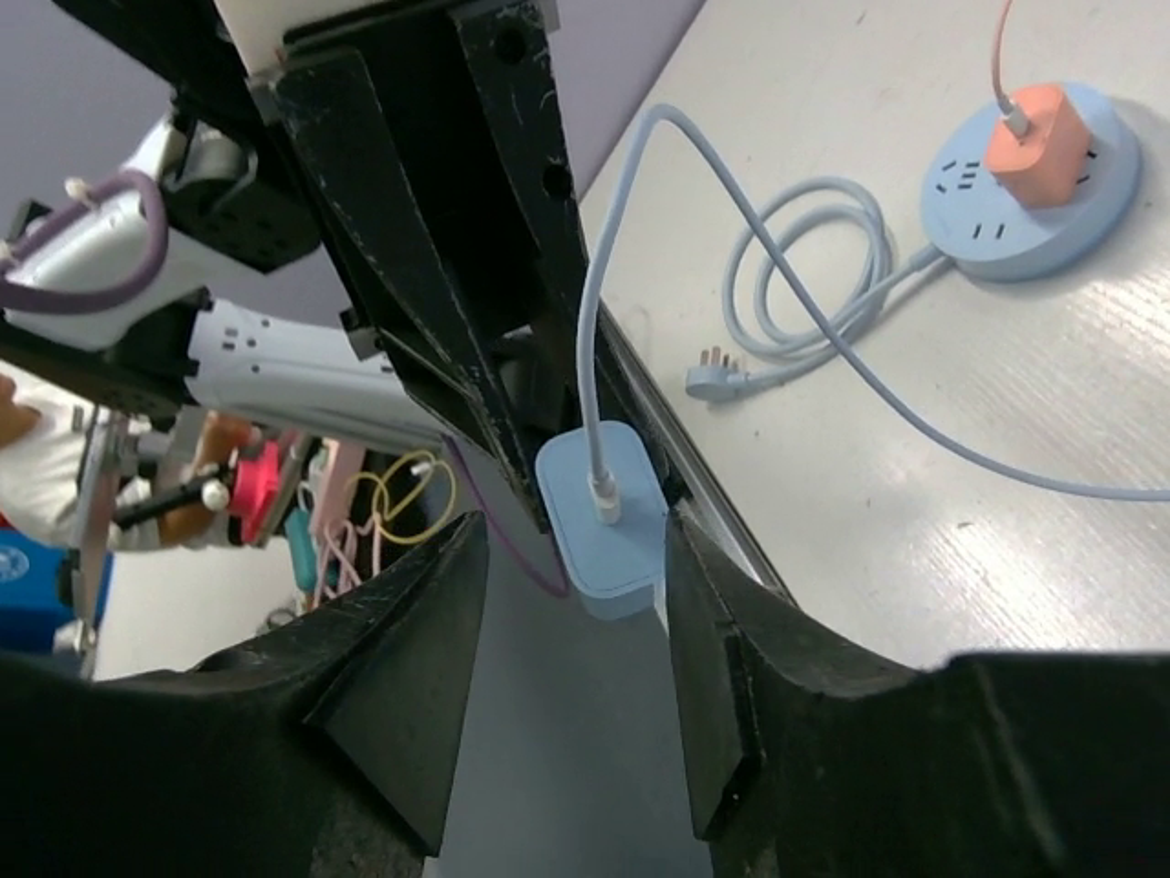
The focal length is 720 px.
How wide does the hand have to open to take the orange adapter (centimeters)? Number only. 4.9
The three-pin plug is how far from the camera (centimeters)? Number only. 52.8
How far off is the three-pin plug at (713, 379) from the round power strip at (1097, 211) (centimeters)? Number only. 25.0
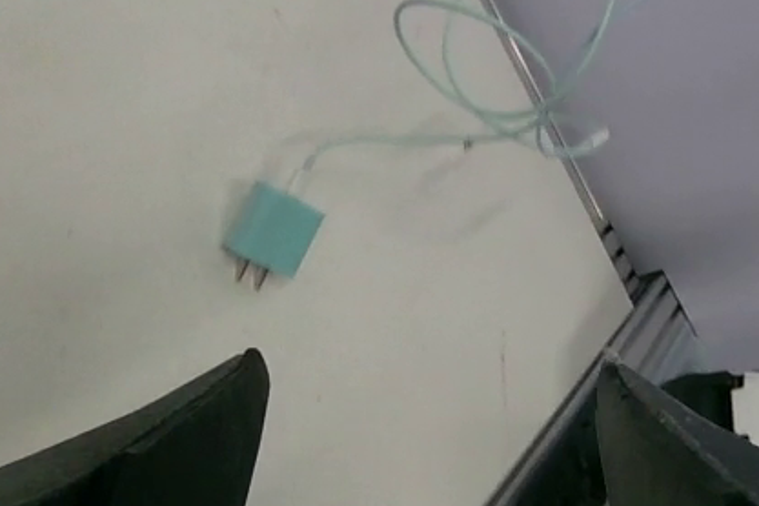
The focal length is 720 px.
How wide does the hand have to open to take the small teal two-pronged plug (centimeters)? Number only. 5.0
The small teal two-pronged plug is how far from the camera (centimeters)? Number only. 42.1
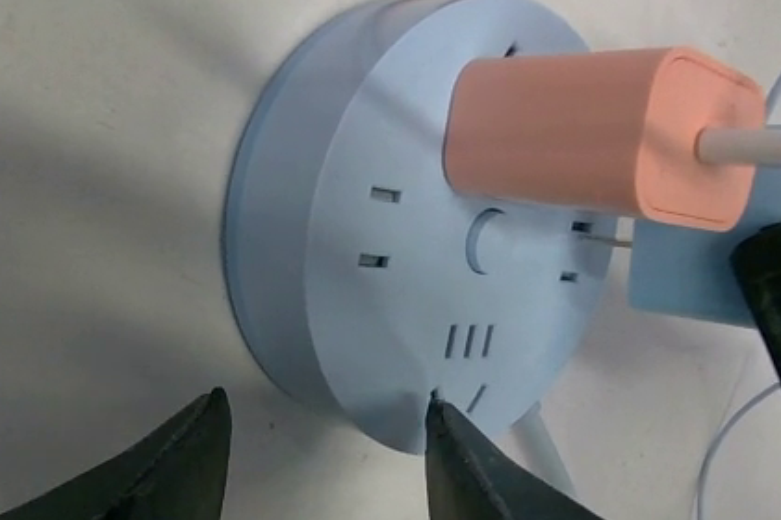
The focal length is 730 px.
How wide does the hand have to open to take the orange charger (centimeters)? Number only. 2.6
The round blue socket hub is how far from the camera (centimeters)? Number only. 14.2
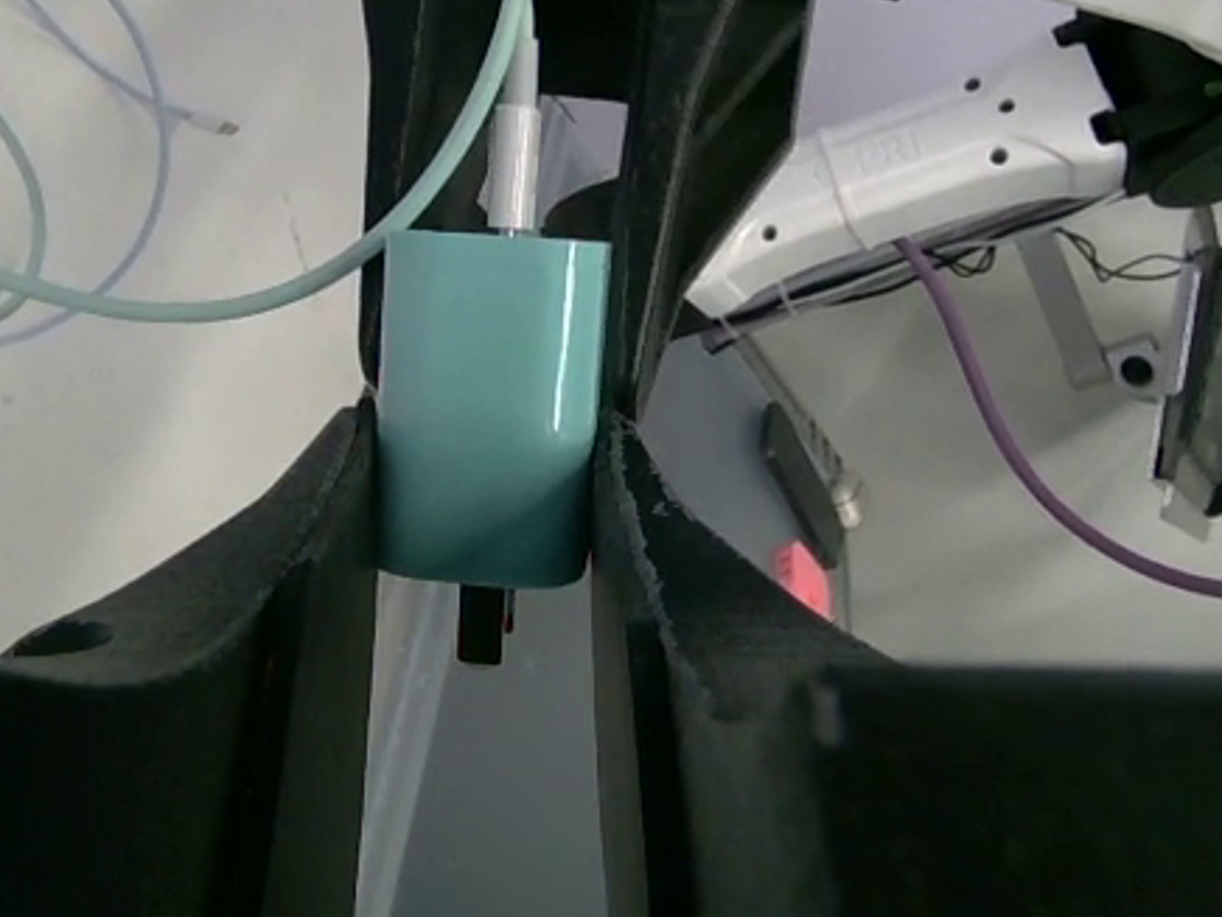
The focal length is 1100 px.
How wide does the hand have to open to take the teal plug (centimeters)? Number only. 2.6
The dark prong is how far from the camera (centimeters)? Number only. 13.5
